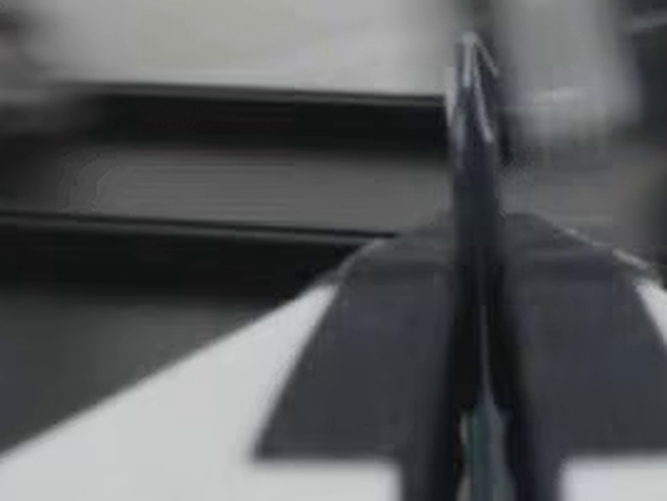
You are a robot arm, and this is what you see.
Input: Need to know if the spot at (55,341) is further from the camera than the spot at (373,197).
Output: no
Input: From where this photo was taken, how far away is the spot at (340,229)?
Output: 71 cm
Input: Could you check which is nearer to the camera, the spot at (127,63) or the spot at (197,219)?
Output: the spot at (197,219)
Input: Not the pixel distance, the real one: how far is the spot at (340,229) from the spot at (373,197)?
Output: 6 cm
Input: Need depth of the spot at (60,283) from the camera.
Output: 71 cm
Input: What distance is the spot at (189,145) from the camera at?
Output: 84 cm
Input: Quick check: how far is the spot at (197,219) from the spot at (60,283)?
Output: 8 cm
